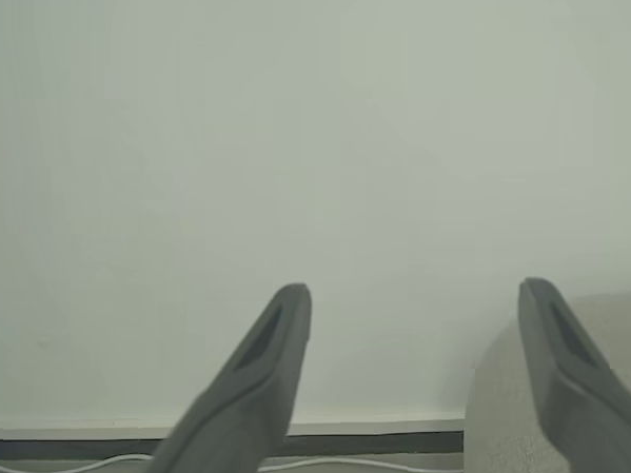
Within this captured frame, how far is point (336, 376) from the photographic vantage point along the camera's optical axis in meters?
0.71

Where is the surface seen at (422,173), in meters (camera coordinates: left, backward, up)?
(-0.115, -0.550, 0.069)

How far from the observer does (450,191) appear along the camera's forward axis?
21.76 inches

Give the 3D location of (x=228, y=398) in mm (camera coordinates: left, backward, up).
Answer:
(13, -83, -25)

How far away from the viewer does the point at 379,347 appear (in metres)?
0.68

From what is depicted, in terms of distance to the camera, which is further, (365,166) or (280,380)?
(365,166)

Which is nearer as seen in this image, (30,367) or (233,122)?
(233,122)

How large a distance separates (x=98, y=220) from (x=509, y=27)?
505 millimetres

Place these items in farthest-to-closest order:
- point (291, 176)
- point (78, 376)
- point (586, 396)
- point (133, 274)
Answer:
point (78, 376), point (133, 274), point (291, 176), point (586, 396)

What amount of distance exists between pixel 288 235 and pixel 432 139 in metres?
0.20

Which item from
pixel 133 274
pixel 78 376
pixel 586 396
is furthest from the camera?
pixel 78 376

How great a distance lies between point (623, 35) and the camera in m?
0.44

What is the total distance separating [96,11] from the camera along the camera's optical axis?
544mm

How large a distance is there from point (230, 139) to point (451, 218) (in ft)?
0.83

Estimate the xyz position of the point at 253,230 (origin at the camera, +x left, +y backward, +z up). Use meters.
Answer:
(0.070, -0.627, 0.007)

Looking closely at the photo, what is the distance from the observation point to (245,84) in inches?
21.51

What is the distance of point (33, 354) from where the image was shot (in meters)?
0.79

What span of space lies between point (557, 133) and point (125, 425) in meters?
0.73

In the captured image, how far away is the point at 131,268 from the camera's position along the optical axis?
2.253ft

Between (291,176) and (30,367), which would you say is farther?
(30,367)

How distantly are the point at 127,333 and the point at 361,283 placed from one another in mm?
329

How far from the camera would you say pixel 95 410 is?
2.719 feet

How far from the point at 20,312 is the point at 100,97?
1.118ft
